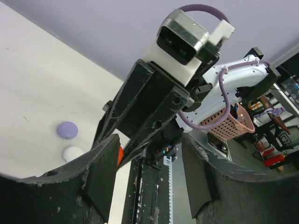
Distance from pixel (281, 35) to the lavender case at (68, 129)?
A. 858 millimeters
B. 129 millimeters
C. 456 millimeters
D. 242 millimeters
A
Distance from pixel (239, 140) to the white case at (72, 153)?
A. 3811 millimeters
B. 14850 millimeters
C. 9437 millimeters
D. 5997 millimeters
A
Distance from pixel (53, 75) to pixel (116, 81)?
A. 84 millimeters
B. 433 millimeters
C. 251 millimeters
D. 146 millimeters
C
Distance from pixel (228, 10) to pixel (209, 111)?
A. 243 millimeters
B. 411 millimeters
B
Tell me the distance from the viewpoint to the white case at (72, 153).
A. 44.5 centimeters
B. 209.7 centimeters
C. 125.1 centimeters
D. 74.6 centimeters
A
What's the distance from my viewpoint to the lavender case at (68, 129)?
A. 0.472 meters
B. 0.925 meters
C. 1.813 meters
A
